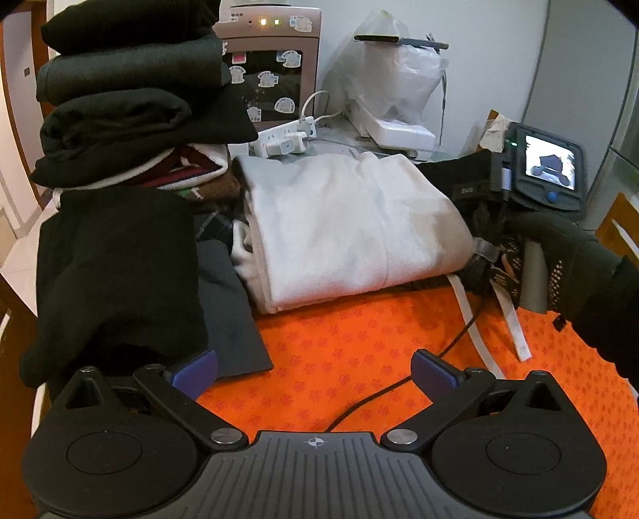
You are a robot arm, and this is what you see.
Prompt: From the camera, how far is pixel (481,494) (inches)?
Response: 1.5 inches or so.

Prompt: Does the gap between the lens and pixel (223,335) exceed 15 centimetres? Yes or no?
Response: Yes

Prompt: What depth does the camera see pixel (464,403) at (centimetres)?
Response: Roughly 7.3 centimetres from the viewpoint.

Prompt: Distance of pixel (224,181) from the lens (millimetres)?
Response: Depth: 313 millimetres.

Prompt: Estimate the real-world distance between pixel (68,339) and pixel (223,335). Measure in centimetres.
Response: Best guess: 14.6 centimetres.

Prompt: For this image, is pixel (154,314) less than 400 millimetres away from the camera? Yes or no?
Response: Yes

